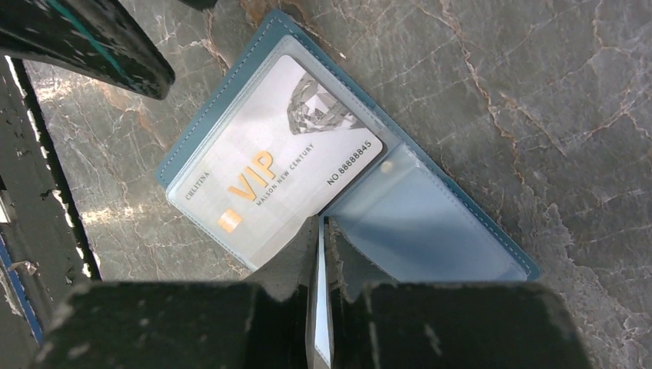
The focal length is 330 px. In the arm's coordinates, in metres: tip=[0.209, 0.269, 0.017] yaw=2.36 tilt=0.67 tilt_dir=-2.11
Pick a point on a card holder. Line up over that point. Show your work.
Card holder: at (406, 214)
Where the gripper would land: (325, 215)
Gap right in the image ≈ 0.037 m
Gap up in the image ≈ 0.006 m
Image right, in the arm's axes = (cos(yaw), sin(yaw)) = (cos(2.36), sin(2.36)) = (-0.710, 0.704)
Image up, in the arm's axes = (-sin(yaw), cos(yaw)) = (-0.704, -0.710)
Move = gap right × image right + gap up × image up = 0.037 × (-0.710, 0.704) + 0.006 × (-0.704, -0.710) = (-0.030, 0.022) m
New position = tip + move = (0.209, 0.269) + (-0.030, 0.022) = (0.179, 0.291) m
Length of the move = √((-0.030)² + 0.022²) = 0.037 m
Lined up before the move (within 0.02 m)? 0.037 ≥ 0.02, so no
